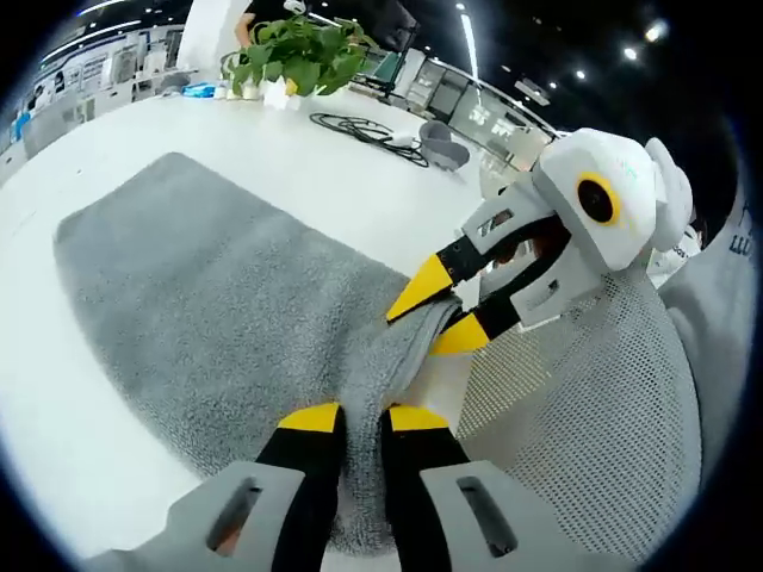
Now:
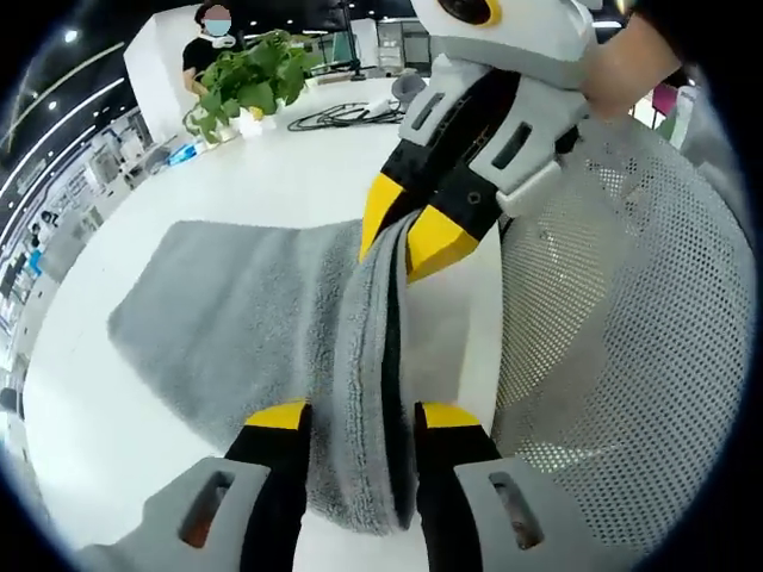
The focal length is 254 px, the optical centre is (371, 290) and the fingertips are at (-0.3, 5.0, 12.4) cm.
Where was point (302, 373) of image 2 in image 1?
[298, 385]
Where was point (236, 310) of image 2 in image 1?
[218, 280]
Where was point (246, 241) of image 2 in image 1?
[246, 209]
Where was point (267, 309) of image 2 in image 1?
[257, 295]
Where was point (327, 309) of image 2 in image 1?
[339, 332]
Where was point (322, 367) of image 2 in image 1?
[321, 388]
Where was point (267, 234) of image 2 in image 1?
[274, 214]
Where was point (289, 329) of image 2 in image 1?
[279, 328]
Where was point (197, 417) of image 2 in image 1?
[139, 396]
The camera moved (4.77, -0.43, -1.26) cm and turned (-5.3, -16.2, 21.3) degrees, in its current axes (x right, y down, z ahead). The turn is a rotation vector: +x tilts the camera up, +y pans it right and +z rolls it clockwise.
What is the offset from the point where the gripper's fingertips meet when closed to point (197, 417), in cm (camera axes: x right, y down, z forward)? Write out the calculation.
Match in image 1: (139, 396)
Lens distortion: large, but it has little effect on this depth
With the camera's turn undone = (139, 396) rotated by (5.3, 16.2, -21.3) degrees = (288, 405)
Disparity in x = 288 - 197 = 91 px
Pixels from centre = 288 - 371 = -83 px
Depth = (focal length * move right - pixels from centre * move ahead) / disparity = (254 * 4.77 - (-83) * (-1.26)) / 91 = (1211.58 - 104.58) / 91 = 1107 / 91 = 12.2 cm
Right of the camera: about -11.6 cm
Down from the camera: about 8.4 cm
Offset = (right, down, depth) - fingertips = (-11.6, 8.4, 12.2) - (-0.3, 5.0, 12.4) = (-11.3, 3.4, -0.2) cm
Between the fingers? no
